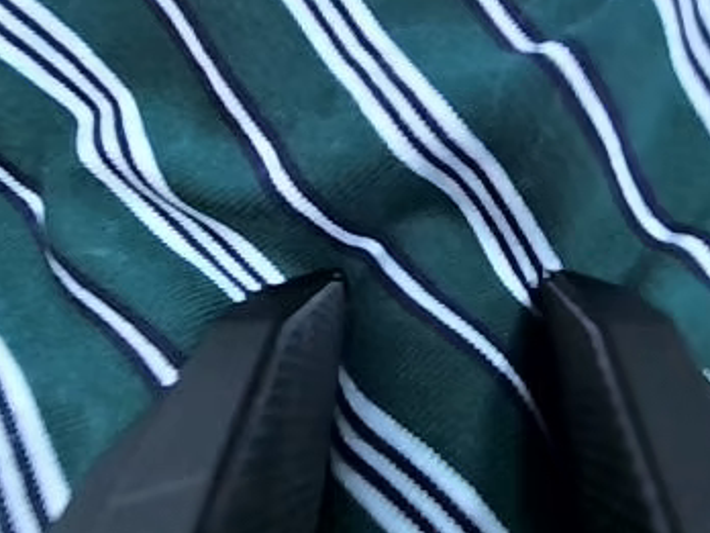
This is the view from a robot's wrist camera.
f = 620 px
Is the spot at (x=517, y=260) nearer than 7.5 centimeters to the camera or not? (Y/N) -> N.
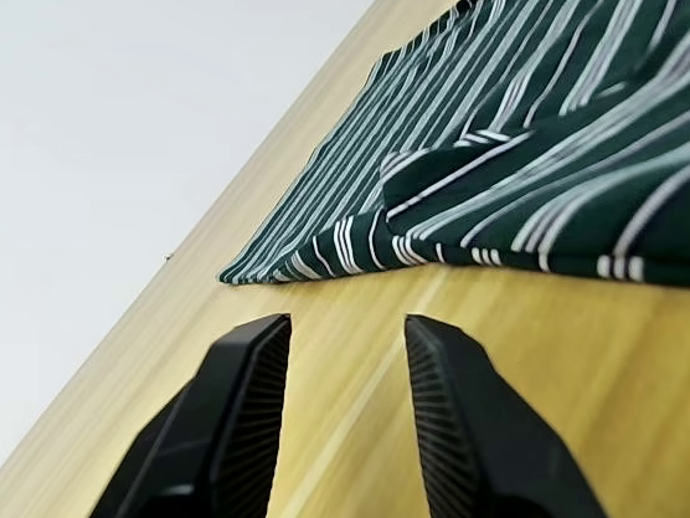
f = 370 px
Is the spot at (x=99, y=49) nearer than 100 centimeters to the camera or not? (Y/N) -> Y.
